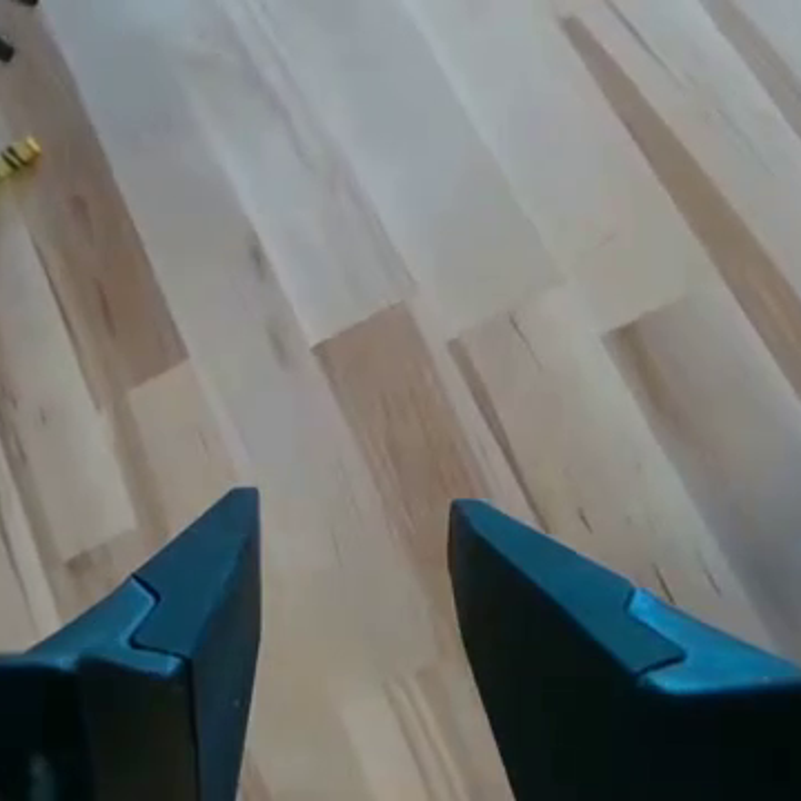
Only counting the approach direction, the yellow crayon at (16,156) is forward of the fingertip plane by 9.2 in.
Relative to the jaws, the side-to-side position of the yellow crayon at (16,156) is 5.4 in to the left.
